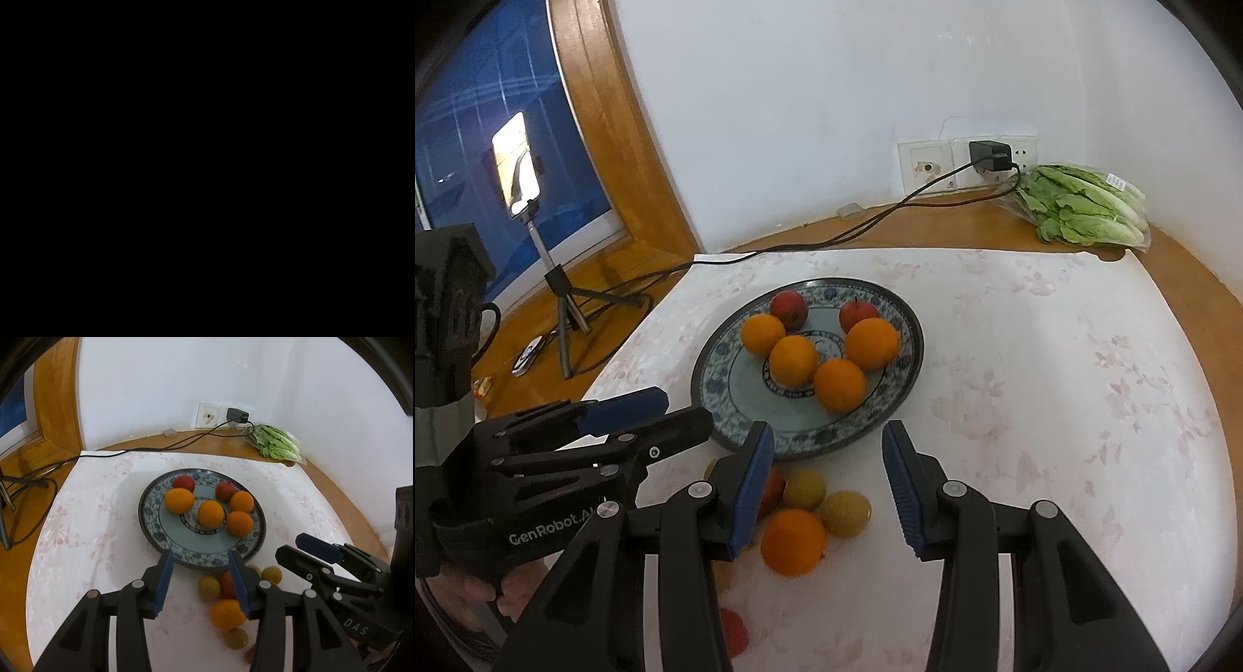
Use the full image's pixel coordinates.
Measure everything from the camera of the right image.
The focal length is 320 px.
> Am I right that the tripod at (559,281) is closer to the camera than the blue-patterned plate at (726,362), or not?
No
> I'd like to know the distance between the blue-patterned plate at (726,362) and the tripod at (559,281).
A straight line from the blue-patterned plate at (726,362) to the tripod at (559,281) would be 32.2cm long.
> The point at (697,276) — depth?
The point at (697,276) sits 40.3cm from the camera.
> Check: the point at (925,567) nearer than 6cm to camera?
No
